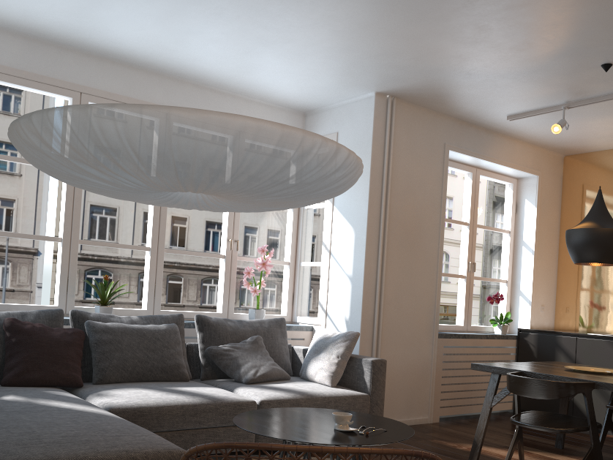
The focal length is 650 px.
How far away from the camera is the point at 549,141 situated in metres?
6.61

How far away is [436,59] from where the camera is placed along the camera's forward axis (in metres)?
4.67

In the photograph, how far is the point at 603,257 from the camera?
426 centimetres

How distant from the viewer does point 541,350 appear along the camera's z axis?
627cm

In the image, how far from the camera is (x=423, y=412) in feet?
18.6

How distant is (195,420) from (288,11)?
2509 millimetres

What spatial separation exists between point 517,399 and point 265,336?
1.94 metres

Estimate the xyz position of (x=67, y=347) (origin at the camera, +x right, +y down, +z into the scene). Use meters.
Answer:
(-1.47, 0.72, 3.95)

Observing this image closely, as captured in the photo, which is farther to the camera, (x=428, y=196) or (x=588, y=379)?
(x=428, y=196)

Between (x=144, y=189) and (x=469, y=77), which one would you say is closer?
(x=144, y=189)

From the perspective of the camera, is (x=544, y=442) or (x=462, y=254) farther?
(x=462, y=254)

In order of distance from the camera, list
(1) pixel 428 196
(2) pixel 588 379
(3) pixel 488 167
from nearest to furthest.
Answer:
1. (2) pixel 588 379
2. (1) pixel 428 196
3. (3) pixel 488 167

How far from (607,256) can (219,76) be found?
3215 mm

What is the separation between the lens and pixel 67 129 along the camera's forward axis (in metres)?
2.23

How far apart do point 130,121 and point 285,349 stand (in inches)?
128

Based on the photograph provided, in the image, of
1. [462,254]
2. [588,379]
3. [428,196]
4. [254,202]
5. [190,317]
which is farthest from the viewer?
[462,254]

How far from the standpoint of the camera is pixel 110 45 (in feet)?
15.8

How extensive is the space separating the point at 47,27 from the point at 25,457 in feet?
10.7

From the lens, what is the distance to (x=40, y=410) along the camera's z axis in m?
3.01

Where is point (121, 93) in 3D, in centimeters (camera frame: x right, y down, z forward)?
(-143, -104, 512)

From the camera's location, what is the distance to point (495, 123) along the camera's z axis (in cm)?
613

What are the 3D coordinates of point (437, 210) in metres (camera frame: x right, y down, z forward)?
(1.19, -0.18, 5.87)

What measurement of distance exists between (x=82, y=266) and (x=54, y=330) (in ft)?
169
